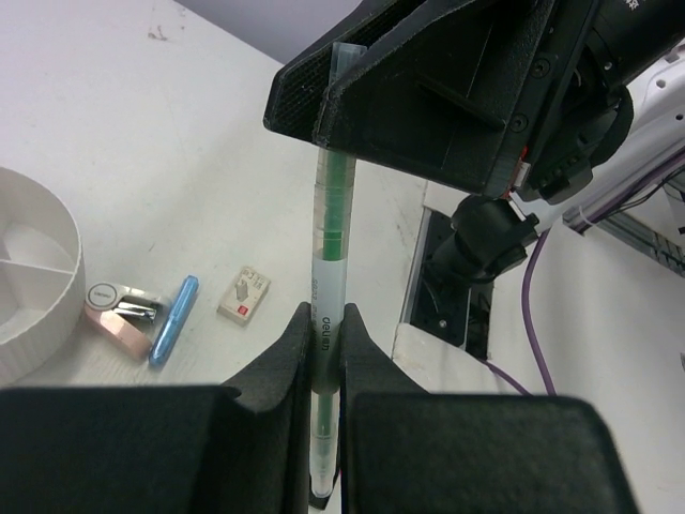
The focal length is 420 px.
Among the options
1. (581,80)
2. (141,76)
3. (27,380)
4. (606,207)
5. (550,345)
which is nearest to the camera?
(581,80)

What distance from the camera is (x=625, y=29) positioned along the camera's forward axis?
18.2 centimetres

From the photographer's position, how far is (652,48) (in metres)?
0.189

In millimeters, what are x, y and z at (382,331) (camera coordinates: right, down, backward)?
(9, 19, -112)

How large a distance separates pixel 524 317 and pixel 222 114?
1.590 feet

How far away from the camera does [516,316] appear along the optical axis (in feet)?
1.868

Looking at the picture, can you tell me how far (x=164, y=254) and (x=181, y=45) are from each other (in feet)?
1.137

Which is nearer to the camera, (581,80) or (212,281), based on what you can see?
(581,80)

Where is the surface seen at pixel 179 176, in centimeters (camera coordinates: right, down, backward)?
(-19.0, -9.4, -46.6)

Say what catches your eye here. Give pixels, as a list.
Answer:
- organiser (49, 311)

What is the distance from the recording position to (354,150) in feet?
0.332

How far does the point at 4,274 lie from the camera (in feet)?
0.880

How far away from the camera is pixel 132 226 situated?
0.411 meters

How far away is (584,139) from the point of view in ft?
0.808

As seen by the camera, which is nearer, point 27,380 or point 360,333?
point 360,333

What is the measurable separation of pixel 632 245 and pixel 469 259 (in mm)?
563

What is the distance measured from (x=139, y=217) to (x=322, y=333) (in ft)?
1.198

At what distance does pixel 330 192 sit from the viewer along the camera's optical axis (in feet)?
0.351
